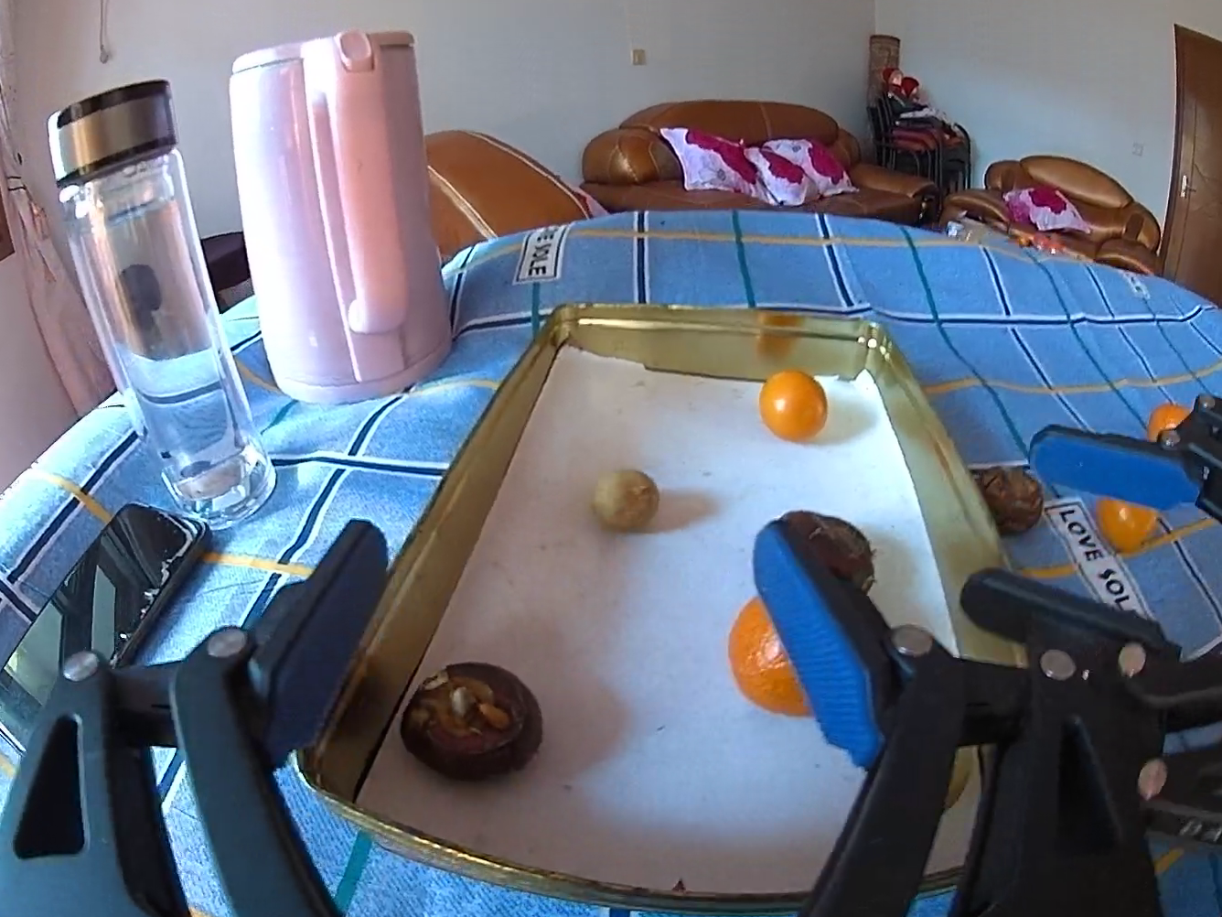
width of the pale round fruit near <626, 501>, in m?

0.028 m

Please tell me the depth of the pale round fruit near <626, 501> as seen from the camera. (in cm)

22.0 cm

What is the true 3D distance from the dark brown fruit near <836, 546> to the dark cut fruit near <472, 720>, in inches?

5.1 in

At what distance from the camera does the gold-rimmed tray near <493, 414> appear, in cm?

23.5 cm

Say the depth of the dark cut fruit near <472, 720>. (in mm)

130 mm

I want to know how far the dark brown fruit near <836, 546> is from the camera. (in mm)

171 mm

